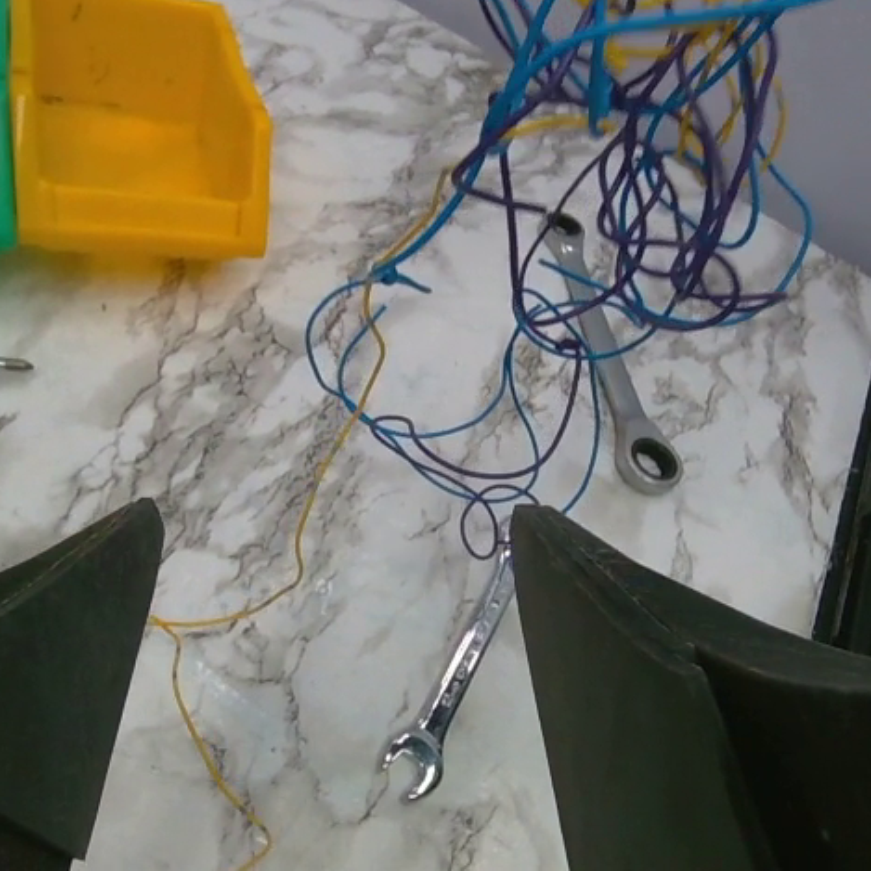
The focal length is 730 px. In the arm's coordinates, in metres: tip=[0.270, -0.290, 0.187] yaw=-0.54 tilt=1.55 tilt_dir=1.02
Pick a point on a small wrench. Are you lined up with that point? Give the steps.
Small wrench: pixel (457, 675)
Going straight down, the gripper lands at: (254, 751)
Error right in the picture ≈ 0.084 m
Error up in the picture ≈ 0.036 m
Picture right, in the arm's axes = (cos(yaw), sin(yaw)) = (cos(-0.54), sin(-0.54)) = (0.858, -0.514)
Picture up, in the arm's axes = (-sin(yaw), cos(yaw)) = (0.514, 0.858)
Move = error right × picture right + error up × picture up = 0.084 × (0.858, -0.514) + 0.036 × (0.514, 0.858) = (0.091, -0.012) m
Goal = tip + move = (0.270, -0.290) + (0.091, -0.012) = (0.361, -0.302) m
Distance to move = √(0.091² + (-0.012)²) = 0.092 m
Lined up (within 0.02 m)? 0.092 ≥ 0.02, so no
